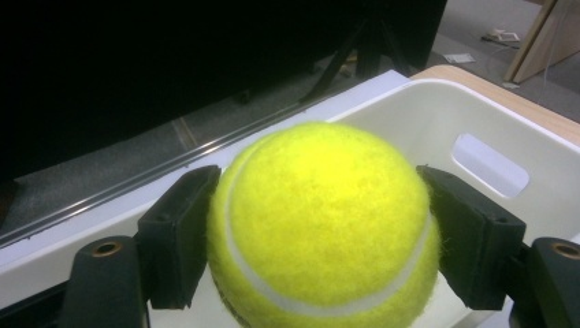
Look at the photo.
- What's the difference between how far the point at (235,90) is and how far the point at (309,189) is from the camera in inches? Round it.
- Around 47 in, I think.
- Depth to the white bin at (479,123), please. Measure in inches. Round it.
- Roughly 6 in.
- Would you say the point at (413,153) or the point at (222,243) is farther from the camera?
- Farther: the point at (413,153)
- Has the point at (376,305) got more than 2 in of space between it and the camera? (Y/N)
- Y
